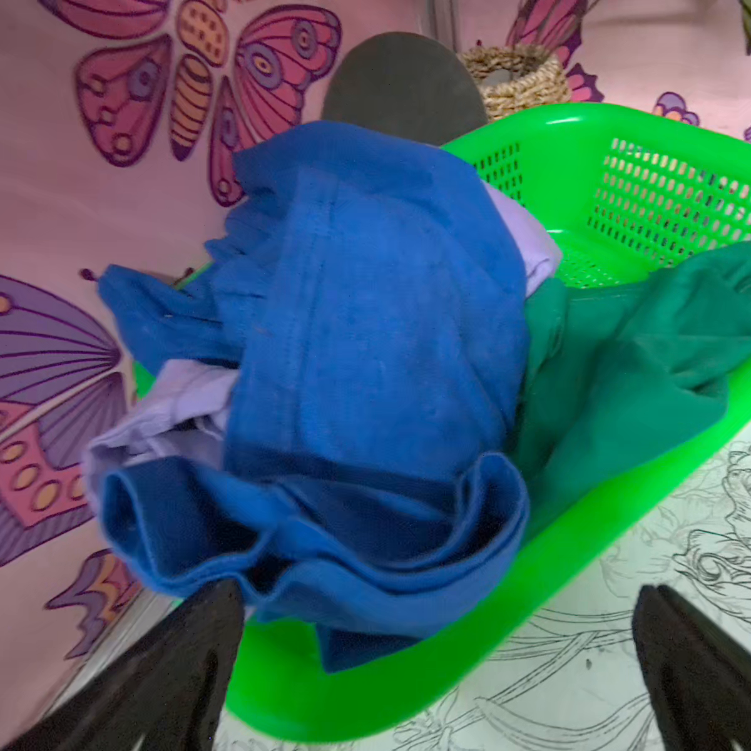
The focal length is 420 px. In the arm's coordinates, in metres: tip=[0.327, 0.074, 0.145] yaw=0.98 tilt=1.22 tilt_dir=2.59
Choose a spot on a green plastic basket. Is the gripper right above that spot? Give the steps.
Green plastic basket: at (643, 189)
Where the gripper would land: (449, 630)
Error right in the picture ≈ 0.156 m
Error up in the picture ≈ 0.296 m
Picture right, in the arm's axes = (cos(yaw), sin(yaw)) = (cos(0.98), sin(0.98)) = (0.557, 0.830)
Picture up, in the arm's axes = (-sin(yaw), cos(yaw)) = (-0.830, 0.557)
Move = error right × picture right + error up × picture up = 0.156 × (0.557, 0.830) + 0.296 × (-0.830, 0.557) = (-0.159, 0.294) m
Goal = tip + move = (0.327, 0.074) + (-0.159, 0.294) = (0.168, 0.368) m
Distance to move = √((-0.159)² + 0.294²) = 0.334 m
Lined up (within 0.02 m)? 0.334 ≥ 0.02, so no
